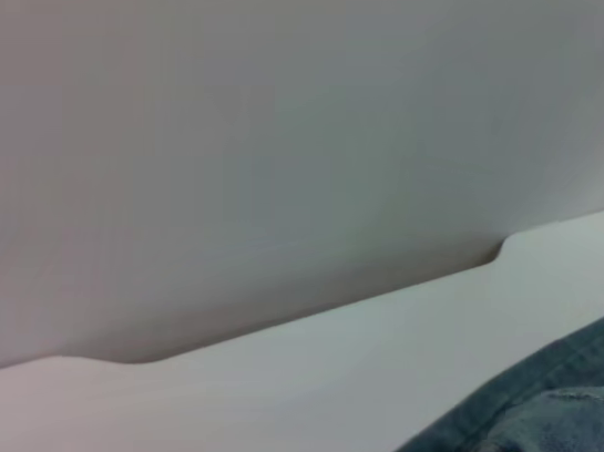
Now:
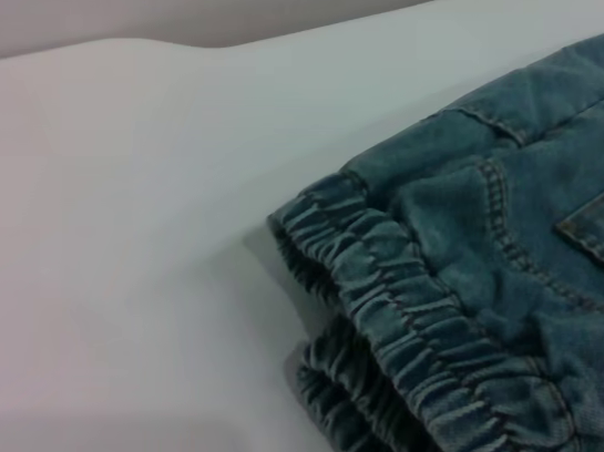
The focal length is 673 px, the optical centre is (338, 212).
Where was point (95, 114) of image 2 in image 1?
[15, 445]
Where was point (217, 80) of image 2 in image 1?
[137, 400]
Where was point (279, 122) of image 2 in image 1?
[188, 447]
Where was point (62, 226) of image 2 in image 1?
out of view
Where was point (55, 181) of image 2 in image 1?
out of view
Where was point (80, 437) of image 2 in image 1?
out of view
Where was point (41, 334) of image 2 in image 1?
out of view
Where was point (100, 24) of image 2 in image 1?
[38, 348]
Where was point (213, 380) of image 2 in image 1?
out of view
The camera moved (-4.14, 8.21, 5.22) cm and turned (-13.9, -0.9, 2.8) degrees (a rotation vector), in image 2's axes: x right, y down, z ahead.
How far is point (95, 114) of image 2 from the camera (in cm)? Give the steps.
Same point in image 1: (15, 445)
Lens distortion: small
Without the rotation = (15, 445) rotated by (13.9, 0.9, -2.8) degrees = (52, 286)
Disparity in y = 286 - 114 = 172 px
Pixels from centre = 286 - 212 = 74 px
Depth = (focal length * move down - pixels from centre * move ahead) / disparity = (673 * 8.21 - 74 * 5.22) / 172 = (5525.33 - 386.28) / 172 = 5139.05 / 172 = 29.9 cm
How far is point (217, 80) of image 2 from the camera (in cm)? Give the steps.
Same point in image 1: (137, 400)
Lens distortion: small
Without the rotation = (137, 400) rotated by (13.9, 0.9, -2.8) degrees = (161, 241)
Disparity in y = 241 - 80 = 161 px
Pixels from centre = 241 - 212 = 29 px
Depth = (focal length * move down - pixels from centre * move ahead) / disparity = (673 * 8.21 - 29 * 5.22) / 161 = (5525.33 - 151.38) / 161 = 5373.95 / 161 = 33.4 cm
